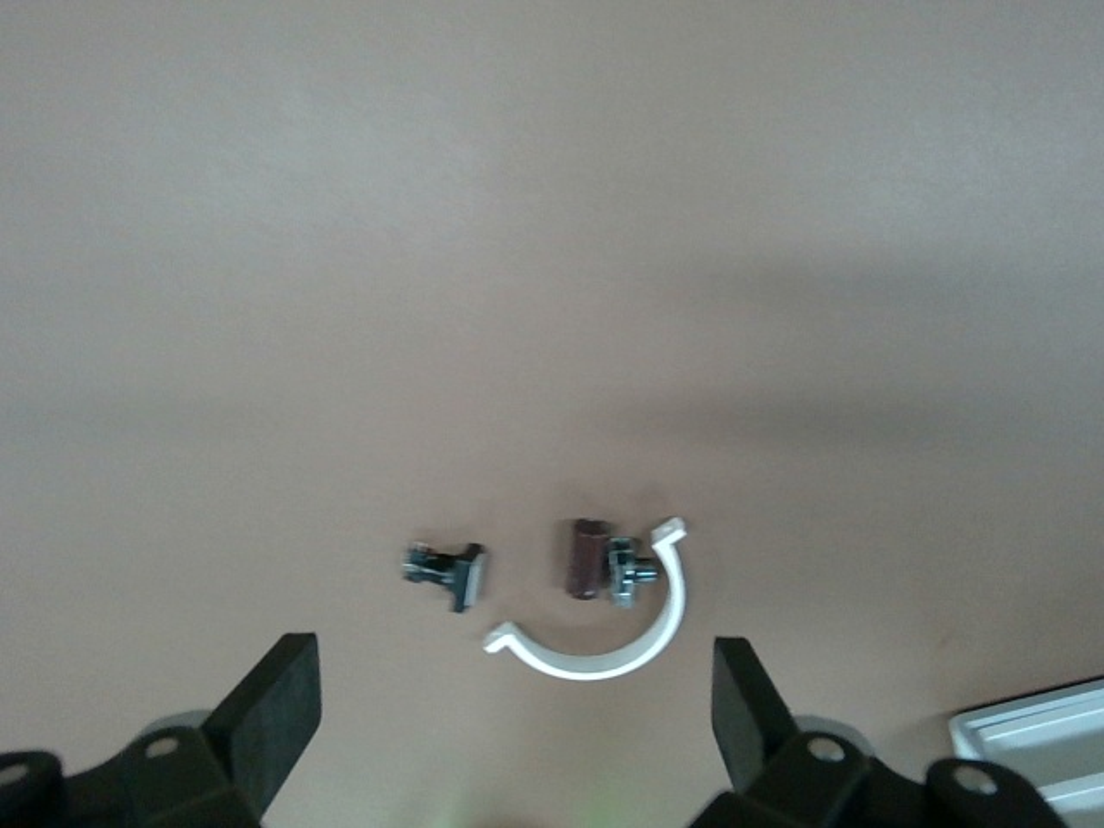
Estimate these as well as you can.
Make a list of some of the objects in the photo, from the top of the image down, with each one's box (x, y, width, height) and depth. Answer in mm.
1. white curved plastic handle: [483, 518, 204, 163], 571 mm
2. dark brown cylinder: [566, 519, 45, 81], 546 mm
3. black metal connector: [404, 543, 81, 69], 550 mm
4. white plastic tray: [950, 680, 154, 148], 579 mm

